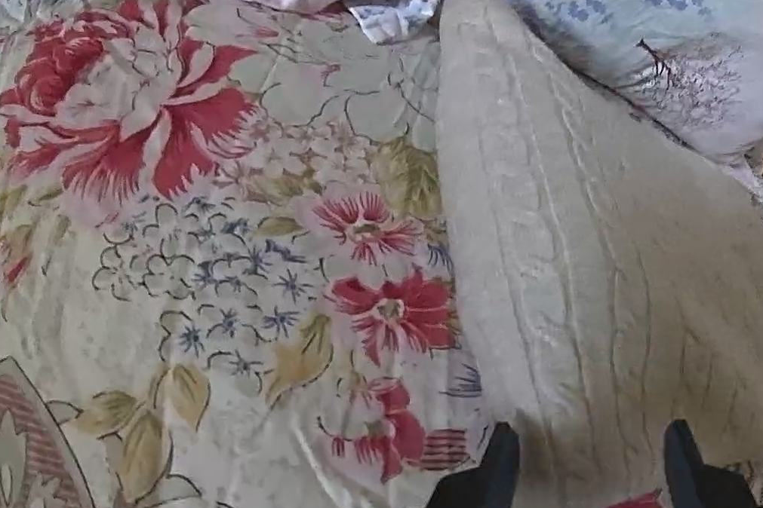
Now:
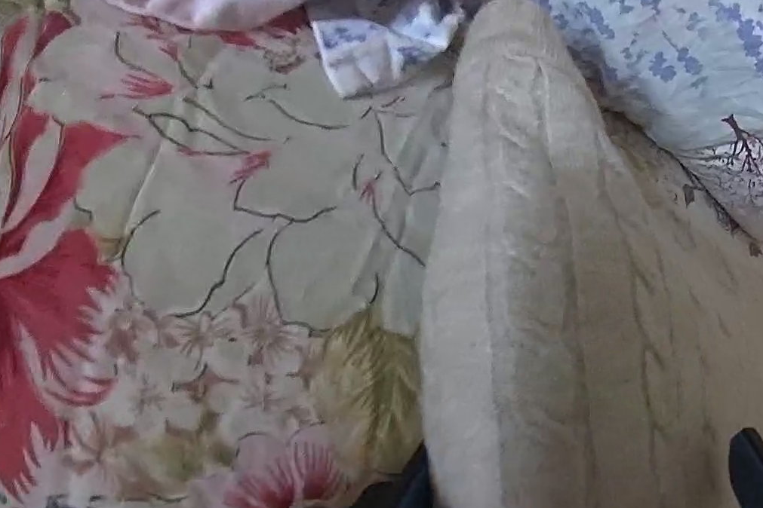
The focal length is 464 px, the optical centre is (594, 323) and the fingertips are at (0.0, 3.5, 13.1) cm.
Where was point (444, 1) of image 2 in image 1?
out of view
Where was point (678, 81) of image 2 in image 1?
[591, 19]
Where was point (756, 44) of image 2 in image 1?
out of view
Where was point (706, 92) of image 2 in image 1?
[615, 24]
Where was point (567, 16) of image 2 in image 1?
out of view
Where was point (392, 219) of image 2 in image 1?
[414, 100]
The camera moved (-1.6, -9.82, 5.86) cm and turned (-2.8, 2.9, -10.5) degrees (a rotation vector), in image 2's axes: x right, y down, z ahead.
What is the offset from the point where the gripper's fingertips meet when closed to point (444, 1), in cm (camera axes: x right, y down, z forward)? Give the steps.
Same point in image 1: out of view, so can't triangulate
Estimated depth ≈ 12.7 cm
Right of the camera ≈ -5.2 cm
Down from the camera ≈ -11.2 cm
Offset = (right, down, depth) - fingertips = (-5.2, -11.2, 12.7) - (0.0, 3.5, 13.1) = (-5.2, -14.7, -0.4) cm
Between the fingers? no
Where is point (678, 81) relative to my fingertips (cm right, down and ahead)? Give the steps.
Same point in image 1: (591, 19)
Lens distortion: too large to triangulate
Estimated depth ≈ 19.3 cm
Right of the camera ≈ 3.9 cm
Down from the camera ≈ -11.3 cm
Offset = (right, down, depth) - fingertips = (3.9, -11.3, 19.3) - (0.0, 3.5, 13.1) = (3.9, -14.8, 6.2) cm
Between the fingers? no
